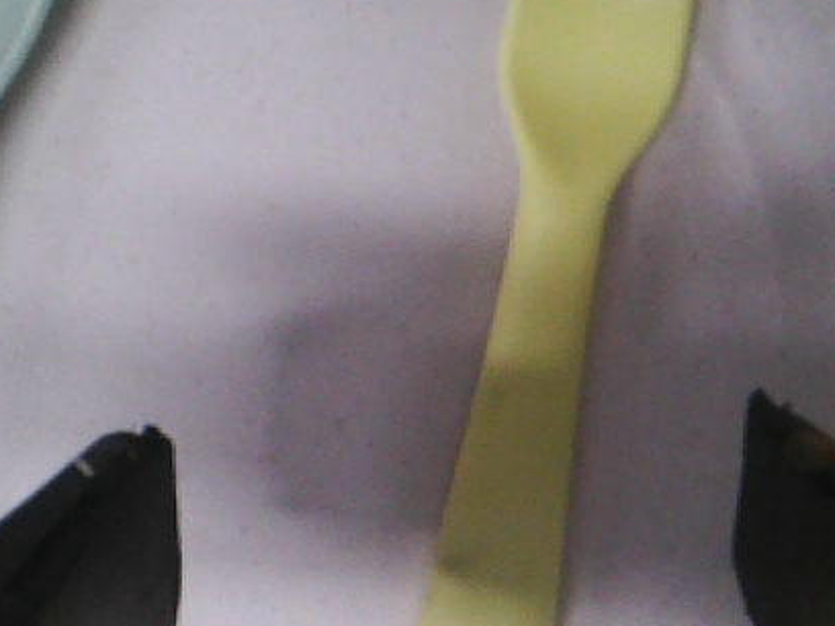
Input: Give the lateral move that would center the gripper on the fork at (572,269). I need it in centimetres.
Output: right 1.6 centimetres
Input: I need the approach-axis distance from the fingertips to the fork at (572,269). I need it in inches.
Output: 1.2 inches
